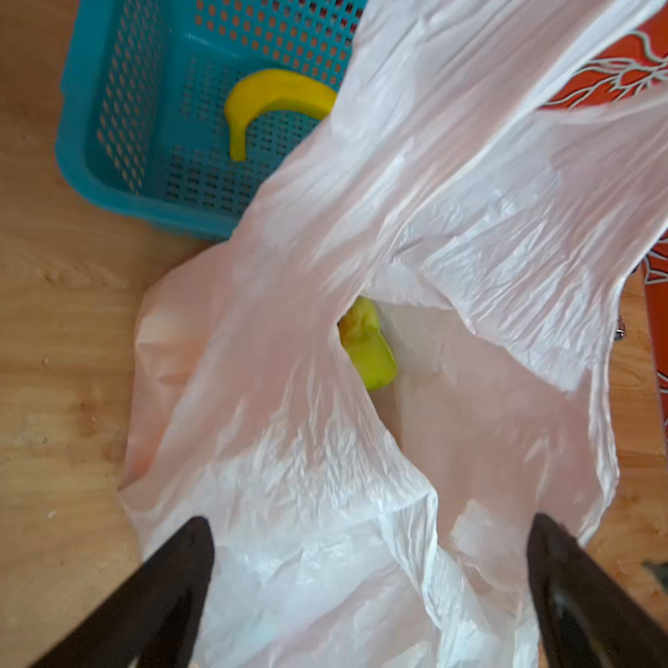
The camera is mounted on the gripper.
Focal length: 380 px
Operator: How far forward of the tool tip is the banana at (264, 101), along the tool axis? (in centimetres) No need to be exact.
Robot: 35 centimetres
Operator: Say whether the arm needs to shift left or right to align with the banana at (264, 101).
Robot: Left
